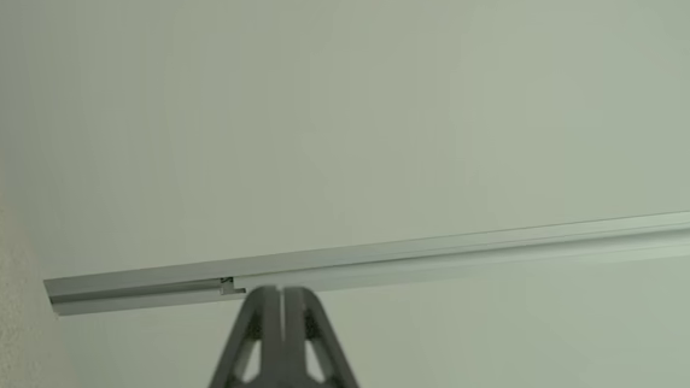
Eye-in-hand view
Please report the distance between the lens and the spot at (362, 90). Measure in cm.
70.8 cm
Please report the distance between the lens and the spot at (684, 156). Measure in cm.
78.6 cm
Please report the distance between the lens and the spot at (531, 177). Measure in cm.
77.9 cm
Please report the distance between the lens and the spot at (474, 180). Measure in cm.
77.3 cm
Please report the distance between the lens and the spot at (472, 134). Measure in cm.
74.5 cm
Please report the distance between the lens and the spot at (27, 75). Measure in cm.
63.8 cm
